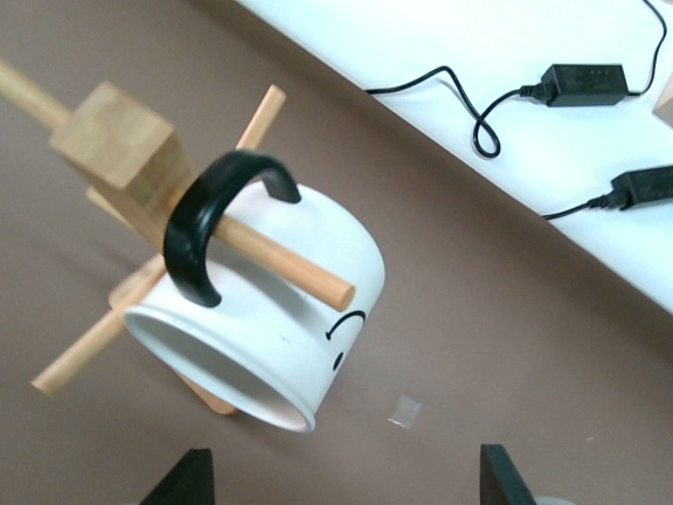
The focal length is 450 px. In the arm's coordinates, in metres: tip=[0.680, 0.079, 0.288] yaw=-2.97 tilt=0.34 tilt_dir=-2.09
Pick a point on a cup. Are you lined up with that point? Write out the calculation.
Cup: at (270, 317)
Going straight down, the gripper lands at: (302, 400)
Offset right in the image ~ -0.029 m
Offset up in the image ~ 0.051 m
Image right, in the arm's axes = (cos(yaw), sin(yaw)) = (cos(-2.97), sin(-2.97)) = (-0.985, -0.171)
Image up, in the arm's axes = (-sin(yaw), cos(yaw)) = (0.171, -0.985)
Move = offset right * image right + offset up * image up = -0.029 * (-0.985, -0.171) + 0.051 * (0.171, -0.985) = (0.037, -0.045) m
Target = tip + move = (0.680, 0.079) + (0.037, -0.045) = (0.717, 0.034) m
Distance to move = sqrt(0.037**2 + (-0.045)**2) = 0.058 m
Lined up (within 0.02 m)? 0.058 >= 0.02, so no
